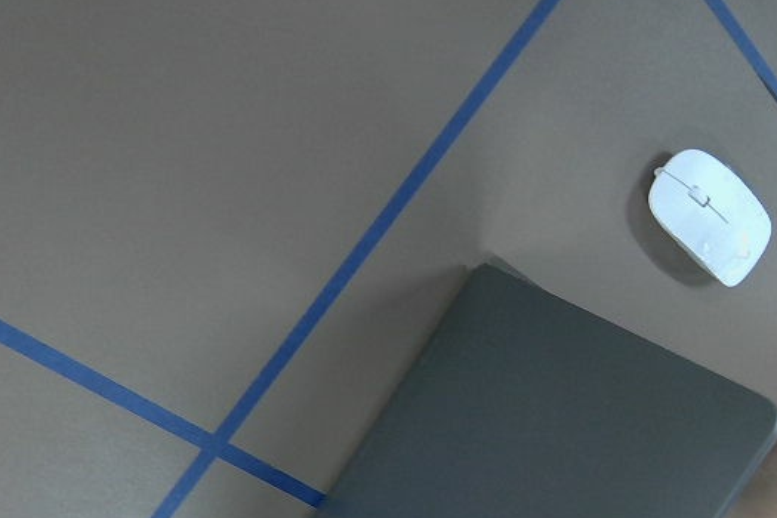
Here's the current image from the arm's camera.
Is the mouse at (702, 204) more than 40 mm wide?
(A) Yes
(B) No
(A)
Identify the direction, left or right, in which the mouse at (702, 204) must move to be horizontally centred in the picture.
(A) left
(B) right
(A)
